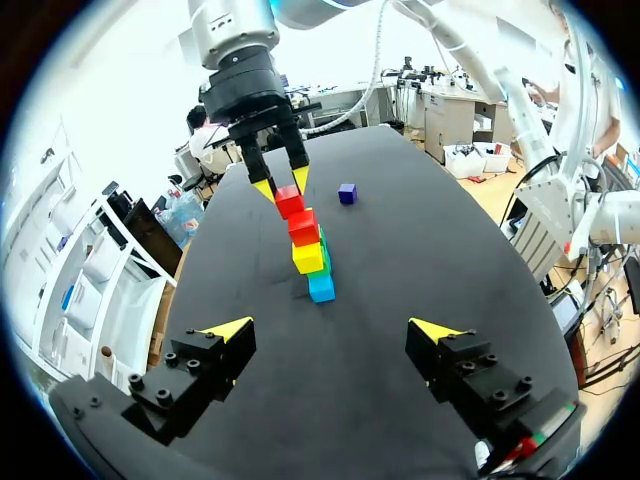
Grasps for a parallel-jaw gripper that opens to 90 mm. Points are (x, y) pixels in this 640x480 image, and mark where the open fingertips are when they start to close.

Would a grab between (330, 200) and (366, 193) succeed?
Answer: Yes

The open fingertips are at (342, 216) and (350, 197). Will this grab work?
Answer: No

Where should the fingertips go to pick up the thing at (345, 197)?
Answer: [[336, 196], [360, 197]]

